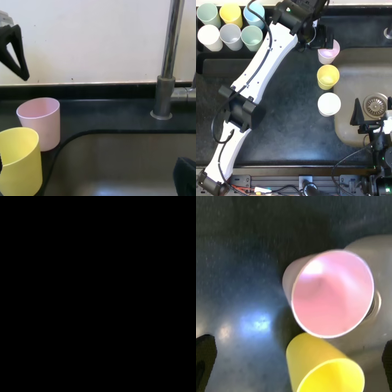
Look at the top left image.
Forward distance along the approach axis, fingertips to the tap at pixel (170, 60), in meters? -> Approx. 0.313 m.
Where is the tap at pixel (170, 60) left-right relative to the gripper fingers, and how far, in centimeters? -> 17.3 cm right, more or less.
